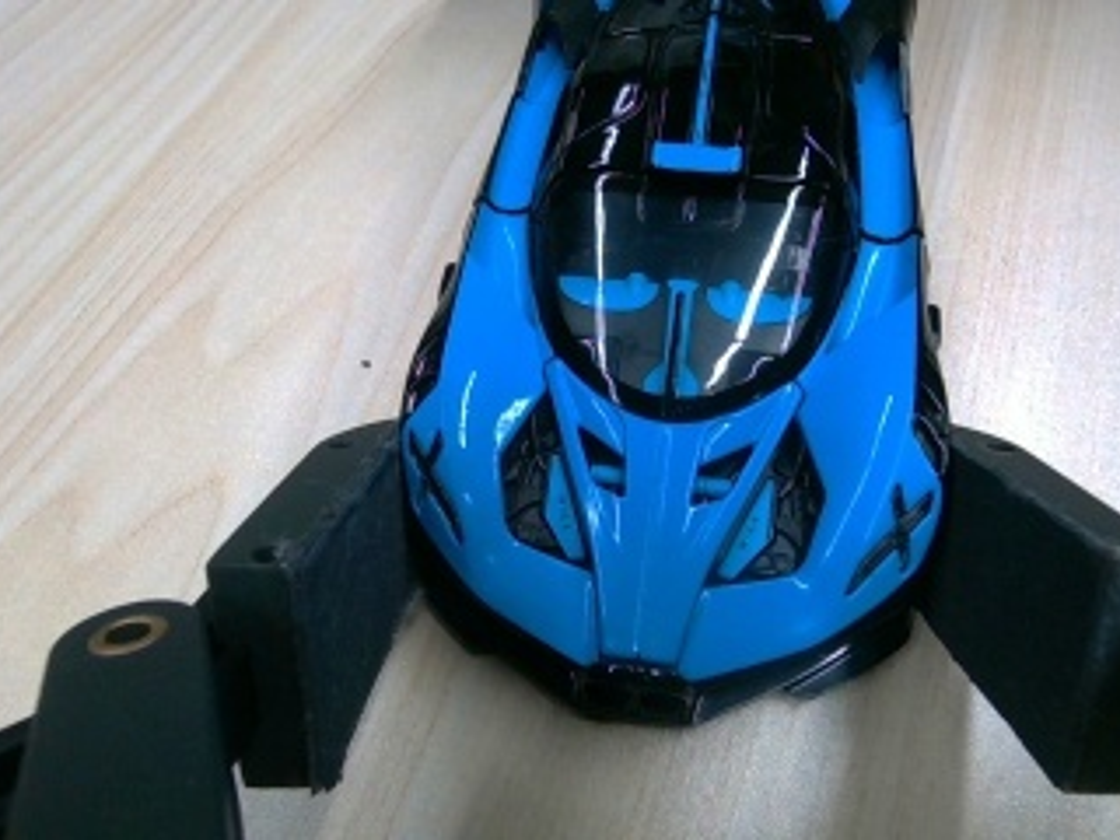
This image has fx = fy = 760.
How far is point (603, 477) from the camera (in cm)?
8.0
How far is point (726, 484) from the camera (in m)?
0.079
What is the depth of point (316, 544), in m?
0.065
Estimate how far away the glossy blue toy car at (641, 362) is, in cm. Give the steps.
Real span ≈ 5.9 cm
Edge pixels: (414, 362), (936, 362)
Span in pixels = 936 - 414 = 522 px
Distance = focal length · real span / span in pixels = 760 · 5.9 / 522 = 8.6 cm
